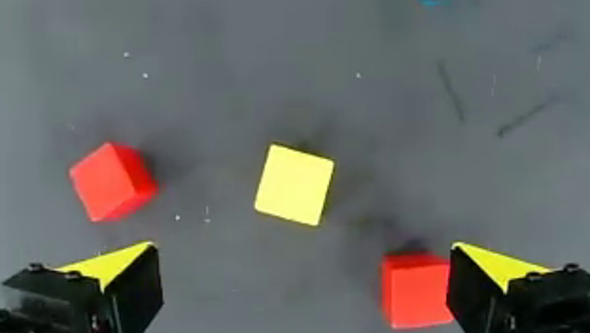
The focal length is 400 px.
If the red cube at x=110, y=180 tows the yellow cube at x=295, y=178 behind it, which way is the pair heading in the image, left or right?
left

Moving from the red cube at x=110, y=180 to the yellow cube at x=295, y=178, does the horizontal pixel coordinate increase?
yes

